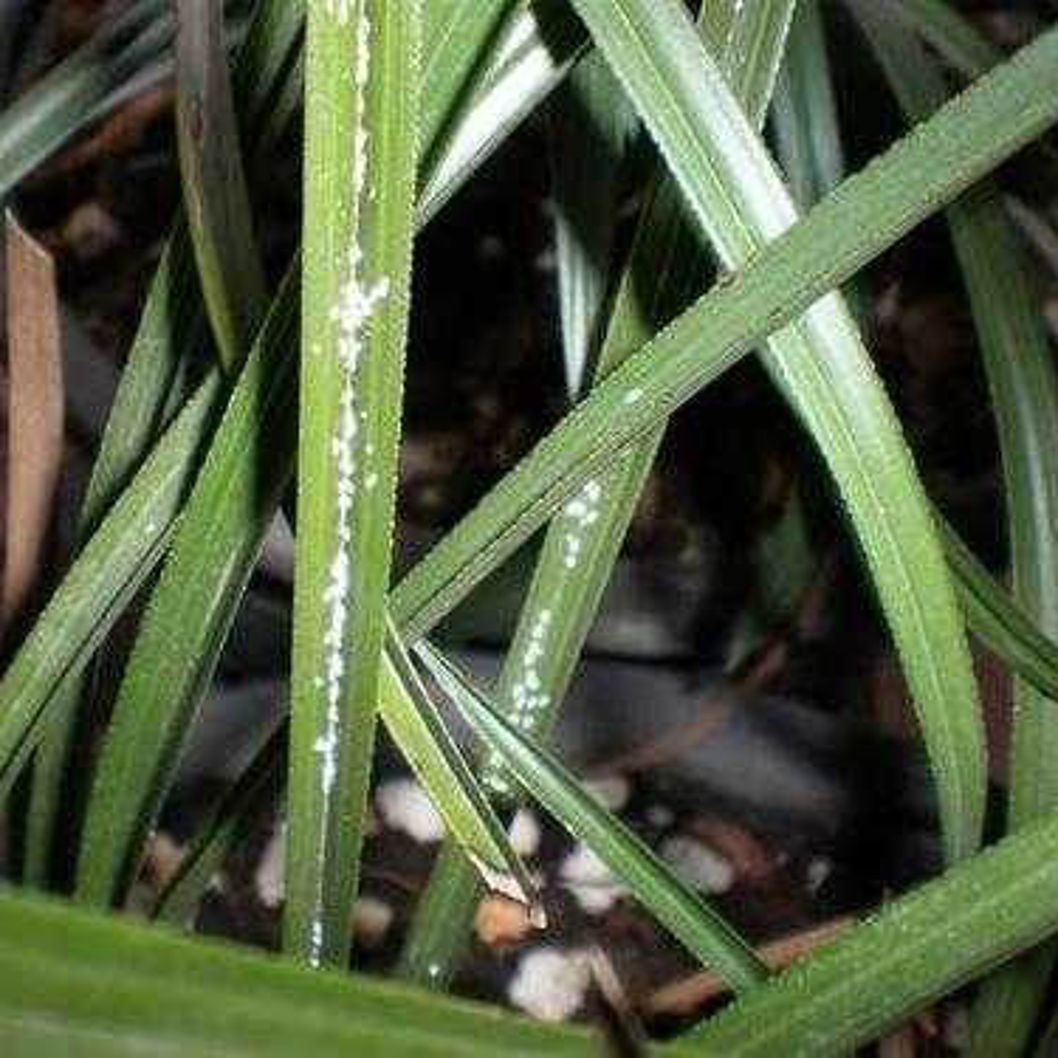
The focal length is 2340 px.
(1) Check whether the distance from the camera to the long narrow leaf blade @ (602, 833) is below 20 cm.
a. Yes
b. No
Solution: a
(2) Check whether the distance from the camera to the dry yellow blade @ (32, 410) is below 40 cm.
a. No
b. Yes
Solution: b
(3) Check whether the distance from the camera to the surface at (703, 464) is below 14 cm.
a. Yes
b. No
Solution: b
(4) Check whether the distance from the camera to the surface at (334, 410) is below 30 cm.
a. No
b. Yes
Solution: b
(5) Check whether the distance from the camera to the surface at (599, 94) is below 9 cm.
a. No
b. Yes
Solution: a
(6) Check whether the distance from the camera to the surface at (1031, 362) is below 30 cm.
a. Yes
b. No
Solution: a
